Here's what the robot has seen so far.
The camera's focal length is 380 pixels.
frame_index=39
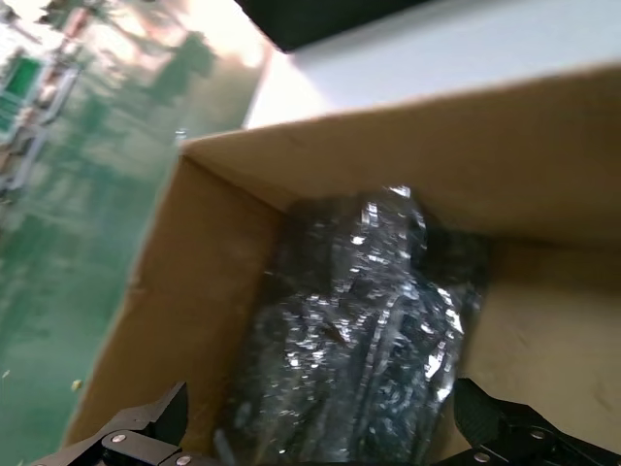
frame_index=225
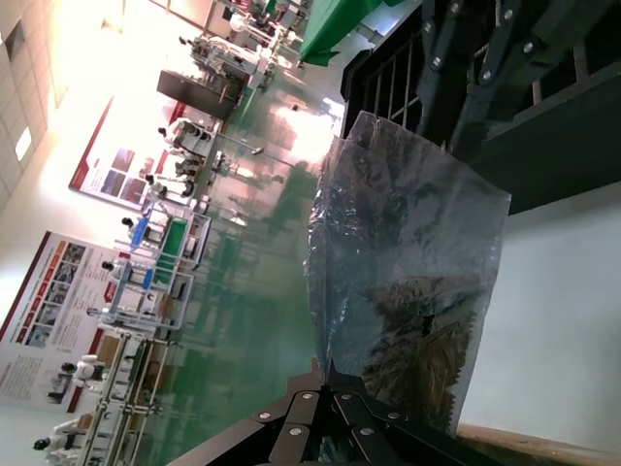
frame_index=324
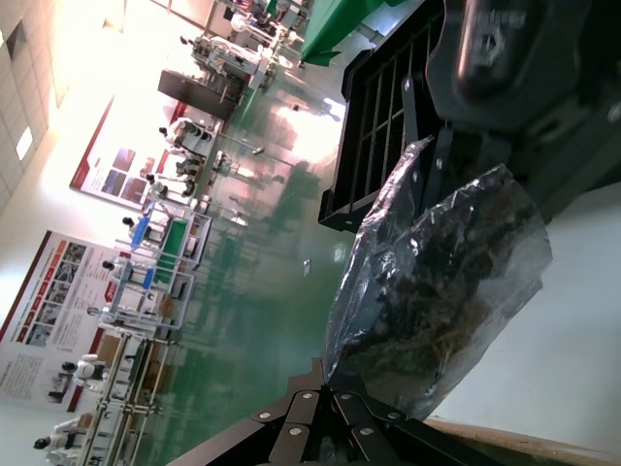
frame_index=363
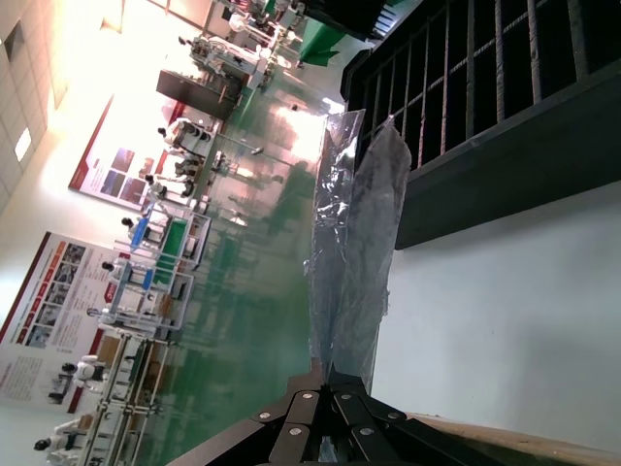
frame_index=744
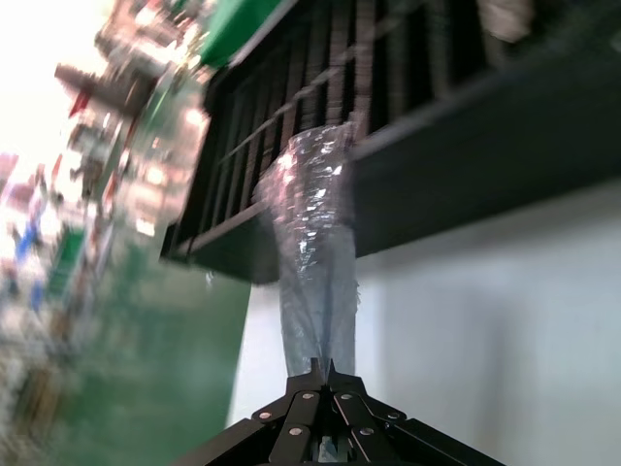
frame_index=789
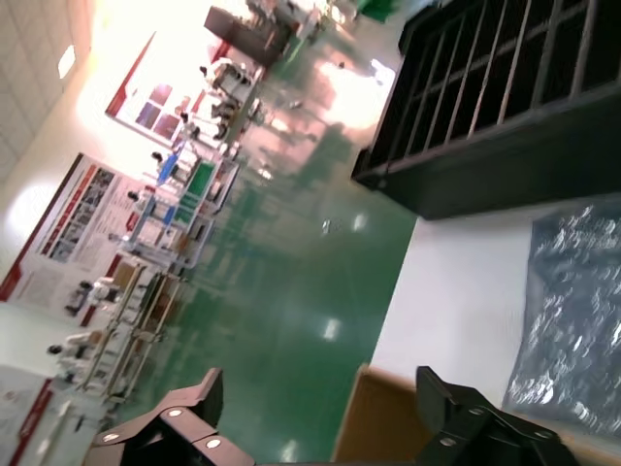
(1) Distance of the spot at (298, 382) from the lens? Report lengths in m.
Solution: 2.503 m
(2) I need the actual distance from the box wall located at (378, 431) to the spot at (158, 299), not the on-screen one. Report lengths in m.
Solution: 6.432 m
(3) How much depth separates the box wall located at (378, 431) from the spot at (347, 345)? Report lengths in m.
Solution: 1.856 m
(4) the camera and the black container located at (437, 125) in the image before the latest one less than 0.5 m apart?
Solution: Yes
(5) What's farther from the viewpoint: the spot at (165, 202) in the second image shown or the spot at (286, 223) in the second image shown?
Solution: The spot at (165, 202) in the second image shown
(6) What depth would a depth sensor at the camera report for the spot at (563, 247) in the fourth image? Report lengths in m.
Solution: 0.418 m
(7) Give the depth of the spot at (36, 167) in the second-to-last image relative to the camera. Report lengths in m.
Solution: 5.525 m
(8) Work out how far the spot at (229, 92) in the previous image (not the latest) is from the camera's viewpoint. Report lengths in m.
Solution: 0.630 m
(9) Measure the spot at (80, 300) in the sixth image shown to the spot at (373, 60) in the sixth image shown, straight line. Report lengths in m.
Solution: 6.124 m
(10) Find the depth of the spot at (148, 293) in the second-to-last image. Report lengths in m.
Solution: 4.054 m
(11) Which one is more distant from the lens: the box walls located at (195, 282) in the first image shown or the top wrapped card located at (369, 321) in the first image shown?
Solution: The box walls
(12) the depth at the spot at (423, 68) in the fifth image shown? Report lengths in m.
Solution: 0.323 m
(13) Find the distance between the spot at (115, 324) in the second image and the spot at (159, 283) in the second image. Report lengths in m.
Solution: 0.921 m
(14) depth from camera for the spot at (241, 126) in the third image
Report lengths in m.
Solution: 7.290 m
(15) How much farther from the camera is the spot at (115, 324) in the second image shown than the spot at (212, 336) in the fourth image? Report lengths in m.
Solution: 1.260 m
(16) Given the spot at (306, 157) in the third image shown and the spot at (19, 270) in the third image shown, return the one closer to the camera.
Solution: The spot at (306, 157) in the third image shown
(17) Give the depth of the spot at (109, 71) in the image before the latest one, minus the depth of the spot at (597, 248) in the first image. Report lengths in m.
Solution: 5.846 m
